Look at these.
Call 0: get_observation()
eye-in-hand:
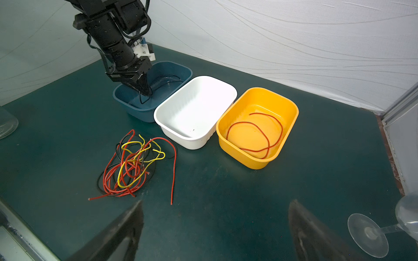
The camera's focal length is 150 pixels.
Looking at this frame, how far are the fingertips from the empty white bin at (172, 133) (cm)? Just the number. 28.3
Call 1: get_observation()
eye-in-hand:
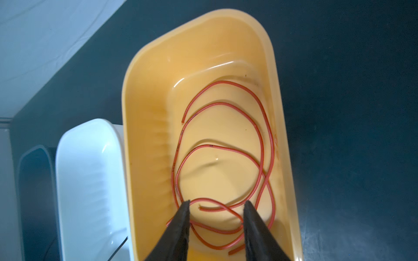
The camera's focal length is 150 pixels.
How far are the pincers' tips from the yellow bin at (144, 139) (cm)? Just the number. 12.6
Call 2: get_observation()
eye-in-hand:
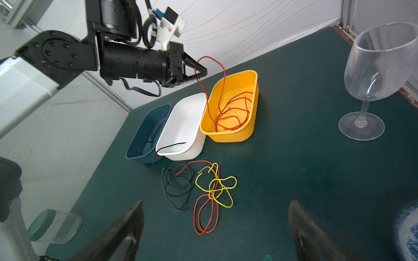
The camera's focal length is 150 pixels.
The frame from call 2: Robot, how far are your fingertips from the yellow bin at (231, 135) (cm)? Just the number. 29.7
